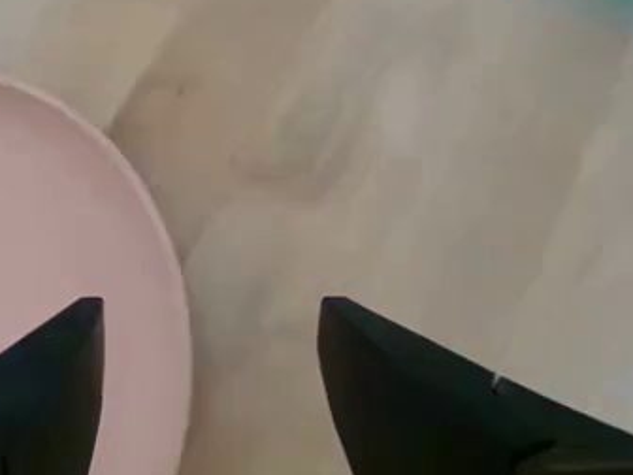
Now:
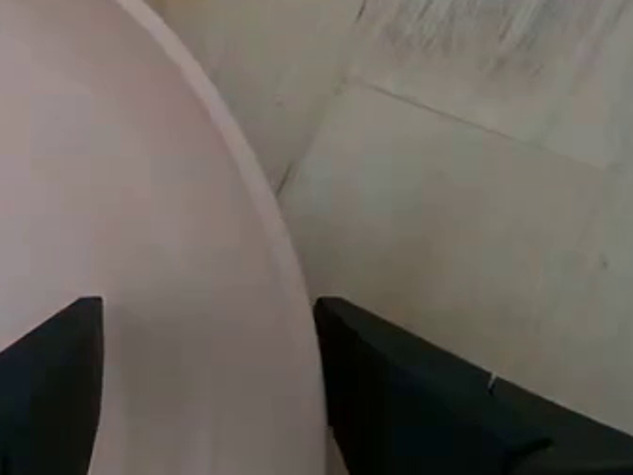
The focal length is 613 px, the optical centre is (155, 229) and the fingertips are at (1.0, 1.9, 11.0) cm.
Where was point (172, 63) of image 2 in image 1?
[129, 180]
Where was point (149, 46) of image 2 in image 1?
[118, 169]
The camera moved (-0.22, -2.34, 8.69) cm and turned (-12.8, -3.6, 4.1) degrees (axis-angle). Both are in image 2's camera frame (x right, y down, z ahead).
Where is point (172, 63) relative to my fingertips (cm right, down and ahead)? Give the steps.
Same point in image 1: (129, 180)
Lens distortion: too large to triangulate
Estimated depth ≈ 10.0 cm
Right of the camera = (x − centre x) × depth / focal length = (172 − 155) × 10.0 / 613 = 0.3 cm
Down from the camera = (y − centre y) × depth / focal length = (63 − 229) × 10.0 / 613 = -2.7 cm
Offset = (right, down, depth) − fingertips = (0.3, -2.7, 10.0) − (1.0, 1.9, 11.0) = (-0.7, -4.6, -1.0) cm
Would closing now pinch that exact spot? no
